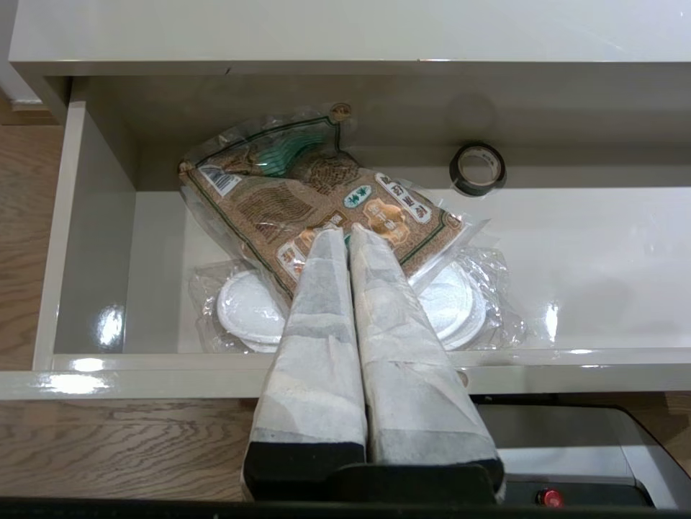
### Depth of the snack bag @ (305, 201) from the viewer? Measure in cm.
54.7 centimeters

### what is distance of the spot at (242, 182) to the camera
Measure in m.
0.553 meters

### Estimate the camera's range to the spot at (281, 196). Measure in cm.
54.9 centimeters

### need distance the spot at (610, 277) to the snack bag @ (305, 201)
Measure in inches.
14.8 inches

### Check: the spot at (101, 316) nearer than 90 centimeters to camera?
yes

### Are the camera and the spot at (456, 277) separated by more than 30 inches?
no

